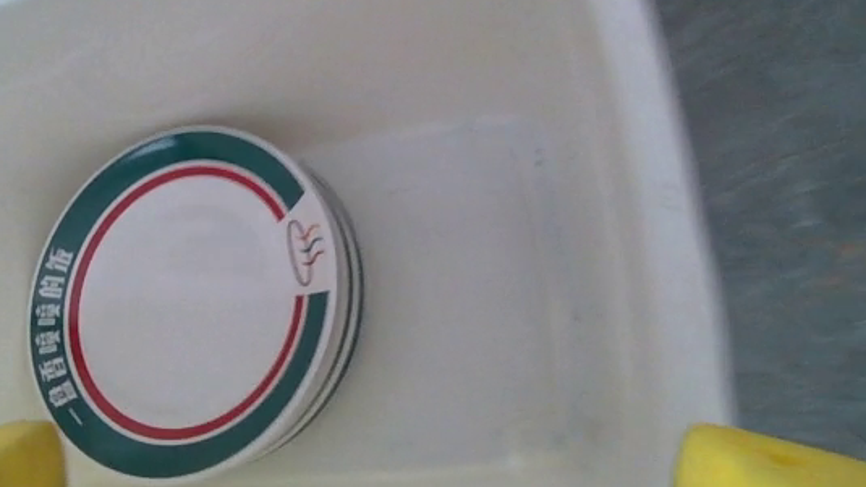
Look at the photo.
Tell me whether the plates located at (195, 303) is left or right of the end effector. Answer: left
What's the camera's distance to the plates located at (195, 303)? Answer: 33.7cm
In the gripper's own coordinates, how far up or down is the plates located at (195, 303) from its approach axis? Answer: 11.7cm down
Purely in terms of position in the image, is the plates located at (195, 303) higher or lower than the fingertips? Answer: higher
